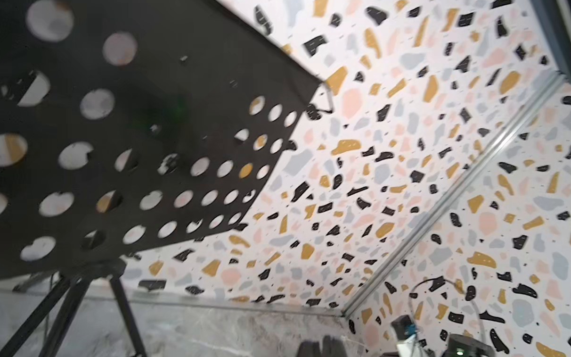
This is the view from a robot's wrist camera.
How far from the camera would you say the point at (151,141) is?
303 millimeters
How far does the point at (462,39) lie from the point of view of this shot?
630 millimeters
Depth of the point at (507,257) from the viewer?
765 millimeters
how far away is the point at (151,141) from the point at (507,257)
871 millimeters
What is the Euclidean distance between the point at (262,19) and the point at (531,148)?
763 millimeters
